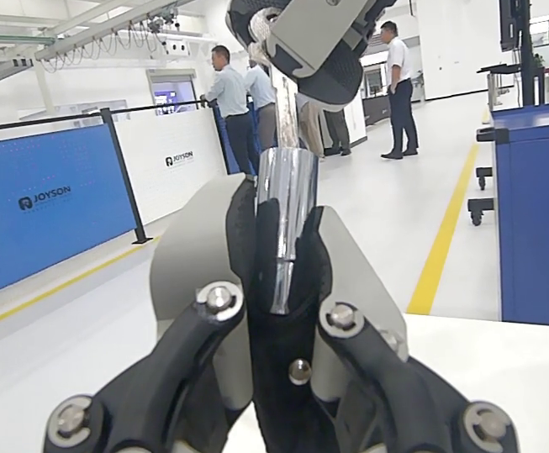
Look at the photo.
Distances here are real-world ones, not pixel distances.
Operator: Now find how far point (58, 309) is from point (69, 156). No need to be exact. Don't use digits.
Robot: One hundred fourteen centimetres.
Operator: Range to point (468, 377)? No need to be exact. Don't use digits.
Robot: Forty-six centimetres.
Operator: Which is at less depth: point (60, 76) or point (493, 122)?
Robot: Point (493, 122).
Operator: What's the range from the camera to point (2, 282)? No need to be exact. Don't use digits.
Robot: Two hundred sixty-two centimetres.
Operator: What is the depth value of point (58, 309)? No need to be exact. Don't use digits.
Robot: Two hundred forty-eight centimetres.
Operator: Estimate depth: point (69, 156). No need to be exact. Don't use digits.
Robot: Two hundred ninety-four centimetres.
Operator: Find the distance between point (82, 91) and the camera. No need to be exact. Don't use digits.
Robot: Six hundred forty-six centimetres.
